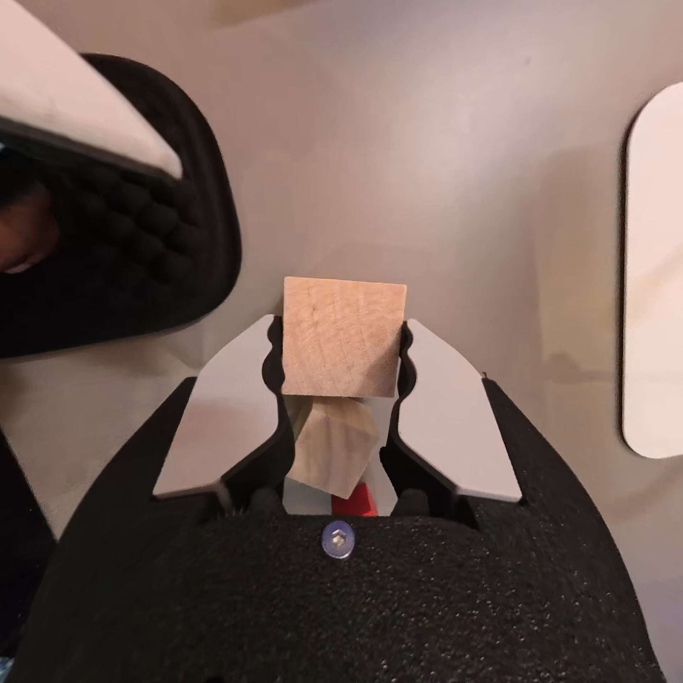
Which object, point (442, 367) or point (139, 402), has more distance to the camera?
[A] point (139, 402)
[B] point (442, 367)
[A] point (139, 402)
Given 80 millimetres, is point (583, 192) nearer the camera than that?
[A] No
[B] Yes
[A] No
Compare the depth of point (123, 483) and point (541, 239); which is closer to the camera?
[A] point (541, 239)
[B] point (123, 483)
[B] point (123, 483)
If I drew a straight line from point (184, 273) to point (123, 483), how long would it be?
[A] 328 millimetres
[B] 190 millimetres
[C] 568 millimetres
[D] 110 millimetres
[D] 110 millimetres
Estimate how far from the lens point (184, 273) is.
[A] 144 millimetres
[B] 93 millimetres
[A] 144 millimetres
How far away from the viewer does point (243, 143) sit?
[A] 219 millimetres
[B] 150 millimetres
[B] 150 millimetres
